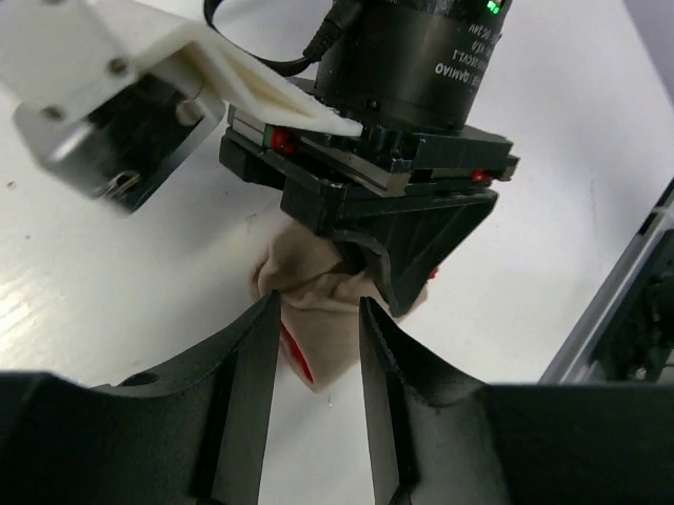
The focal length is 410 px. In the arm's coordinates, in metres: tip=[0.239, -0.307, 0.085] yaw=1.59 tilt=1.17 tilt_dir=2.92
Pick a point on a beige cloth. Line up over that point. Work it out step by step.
Beige cloth: pixel (300, 265)
Going straight down, the gripper lands at: (256, 316)
Gap right in the picture ≈ 0.009 m
Gap up in the picture ≈ 0.022 m
Picture right, in the arm's axes = (cos(yaw), sin(yaw)) = (cos(1.59), sin(1.59)) = (-0.019, 1.000)
Picture up, in the arm's axes = (-sin(yaw), cos(yaw)) = (-1.000, -0.019)
Move = gap right × picture right + gap up × picture up = 0.009 × (-0.019, 1.000) + 0.022 × (-1.000, -0.019) = (-0.022, 0.009) m
Goal = tip + move = (0.239, -0.307) + (-0.022, 0.009) = (0.217, -0.298) m
Length of the move = √((-0.022)² + 0.009²) = 0.024 m
Lined up to begin with (within 0.02 m)? 0.024 ≥ 0.02, so no
